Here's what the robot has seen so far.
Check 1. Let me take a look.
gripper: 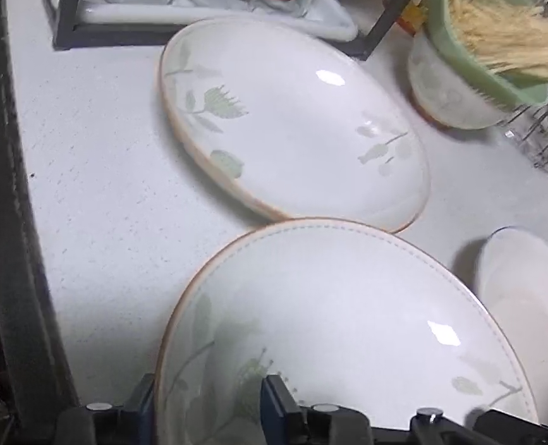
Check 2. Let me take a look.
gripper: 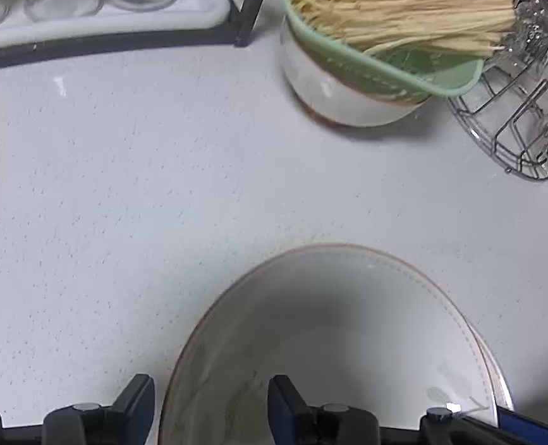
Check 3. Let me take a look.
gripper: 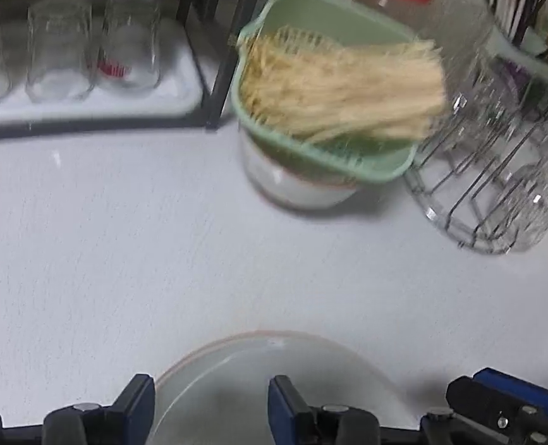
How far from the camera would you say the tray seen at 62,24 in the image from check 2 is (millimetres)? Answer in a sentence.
The tray seen at 62,24 in the image from check 2 has a depth from the camera of 290 millimetres.
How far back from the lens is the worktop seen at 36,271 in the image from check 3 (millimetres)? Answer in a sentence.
Relative to the camera, the worktop seen at 36,271 in the image from check 3 sits at a depth of 291 millimetres.
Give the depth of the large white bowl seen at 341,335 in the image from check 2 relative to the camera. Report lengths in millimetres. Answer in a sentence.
The large white bowl seen at 341,335 in the image from check 2 has a depth from the camera of 212 millimetres.
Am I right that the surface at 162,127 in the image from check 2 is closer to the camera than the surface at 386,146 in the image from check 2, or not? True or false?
true
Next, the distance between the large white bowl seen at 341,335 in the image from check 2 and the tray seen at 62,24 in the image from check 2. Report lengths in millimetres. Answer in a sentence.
Taking depth into account, the large white bowl seen at 341,335 in the image from check 2 and the tray seen at 62,24 in the image from check 2 are 274 millimetres apart.
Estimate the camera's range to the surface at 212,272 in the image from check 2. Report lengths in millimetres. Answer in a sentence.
By my estimate, the surface at 212,272 in the image from check 2 is 263 millimetres from the camera.
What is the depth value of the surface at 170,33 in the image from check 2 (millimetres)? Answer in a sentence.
Measured from the camera, the surface at 170,33 in the image from check 2 is 329 millimetres away.
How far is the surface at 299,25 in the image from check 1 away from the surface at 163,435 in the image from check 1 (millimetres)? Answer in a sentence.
Measured point to point, the surface at 299,25 in the image from check 1 and the surface at 163,435 in the image from check 1 are 338 millimetres apart.
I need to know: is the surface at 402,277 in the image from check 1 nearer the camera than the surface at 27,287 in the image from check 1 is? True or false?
false
